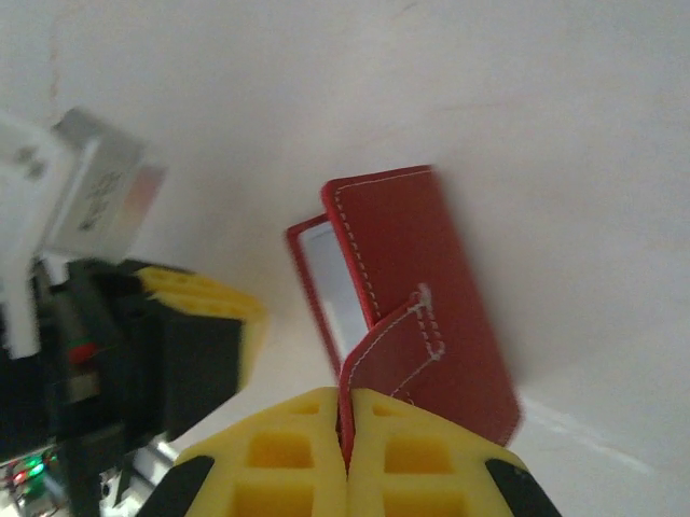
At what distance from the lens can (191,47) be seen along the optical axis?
0.749 feet

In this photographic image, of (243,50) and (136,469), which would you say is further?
(136,469)

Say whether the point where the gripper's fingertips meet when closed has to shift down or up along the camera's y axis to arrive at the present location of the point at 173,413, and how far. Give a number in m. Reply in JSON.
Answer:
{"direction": "down", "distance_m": 0.029}

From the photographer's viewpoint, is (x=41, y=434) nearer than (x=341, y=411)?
No

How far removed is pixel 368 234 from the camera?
0.129 meters

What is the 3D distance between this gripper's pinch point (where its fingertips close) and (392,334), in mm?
33

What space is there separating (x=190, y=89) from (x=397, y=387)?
7.82 inches

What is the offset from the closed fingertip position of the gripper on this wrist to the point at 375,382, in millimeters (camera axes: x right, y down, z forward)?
(7, -1, 16)

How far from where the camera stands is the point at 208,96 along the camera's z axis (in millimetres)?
228

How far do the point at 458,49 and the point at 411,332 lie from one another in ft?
0.390

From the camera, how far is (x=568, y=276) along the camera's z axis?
16.7 cm

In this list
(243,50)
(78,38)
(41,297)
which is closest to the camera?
(41,297)

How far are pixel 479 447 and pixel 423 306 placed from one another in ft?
0.248

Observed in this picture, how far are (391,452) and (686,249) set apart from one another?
144 millimetres

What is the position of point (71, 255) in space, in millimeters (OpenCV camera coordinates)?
(-88, -1, 137)

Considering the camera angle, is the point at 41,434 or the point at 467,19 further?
the point at 467,19

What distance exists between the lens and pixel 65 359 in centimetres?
13.1

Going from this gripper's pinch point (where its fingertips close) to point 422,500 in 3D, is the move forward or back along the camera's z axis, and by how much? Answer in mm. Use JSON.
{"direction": "back", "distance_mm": 35}

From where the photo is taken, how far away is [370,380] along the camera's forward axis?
0.107 metres

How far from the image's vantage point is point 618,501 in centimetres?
17.2

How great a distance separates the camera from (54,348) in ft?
0.445

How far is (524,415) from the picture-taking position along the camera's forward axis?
7.18 inches

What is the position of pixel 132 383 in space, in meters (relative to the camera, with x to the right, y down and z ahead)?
(-0.081, 0.048, 0.161)

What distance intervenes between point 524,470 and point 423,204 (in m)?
0.113

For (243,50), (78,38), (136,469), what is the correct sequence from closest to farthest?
(243,50), (78,38), (136,469)

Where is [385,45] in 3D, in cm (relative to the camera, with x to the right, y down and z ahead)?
(1.9, -9.3, 18.4)
